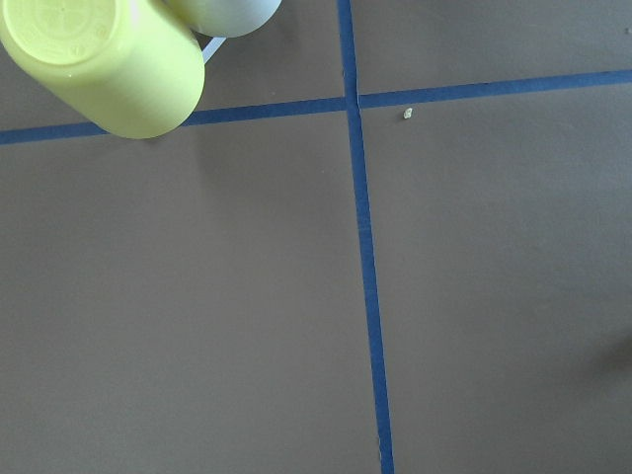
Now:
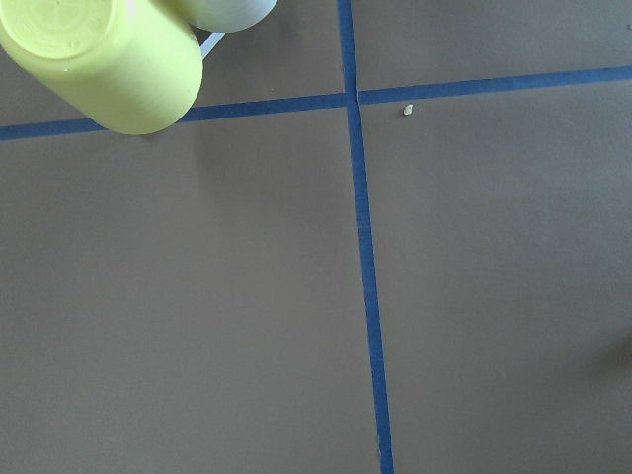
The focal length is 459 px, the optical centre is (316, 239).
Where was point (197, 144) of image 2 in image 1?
[199, 148]
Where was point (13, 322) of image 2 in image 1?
[16, 324]
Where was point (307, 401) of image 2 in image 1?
[308, 403]
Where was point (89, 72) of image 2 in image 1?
[93, 78]
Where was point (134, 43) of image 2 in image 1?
[137, 50]
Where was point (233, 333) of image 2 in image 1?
[234, 335]
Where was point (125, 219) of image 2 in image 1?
[128, 222]
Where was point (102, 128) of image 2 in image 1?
[104, 132]
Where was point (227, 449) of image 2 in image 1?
[228, 451]
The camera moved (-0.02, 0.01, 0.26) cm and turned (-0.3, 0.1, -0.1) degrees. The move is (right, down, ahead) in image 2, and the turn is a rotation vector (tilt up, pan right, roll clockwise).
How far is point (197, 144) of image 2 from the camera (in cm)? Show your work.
Same point in image 1: (199, 148)
Lens distortion: small
Corrected for the turn = (199, 148) rotated by (0.3, -0.1, 0.1) degrees = (198, 145)
Disparity in x = 198 - 197 = 1 px, too small to triangulate
Depth: about 33.2 cm
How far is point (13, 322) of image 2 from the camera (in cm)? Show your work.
Same point in image 1: (16, 324)
Lens distortion: small
Corrected for the turn = (16, 324) rotated by (0.3, -0.1, 0.1) degrees = (15, 321)
Disparity in x = 15 - 13 = 2 px, too small to triangulate
Depth: about 33.7 cm
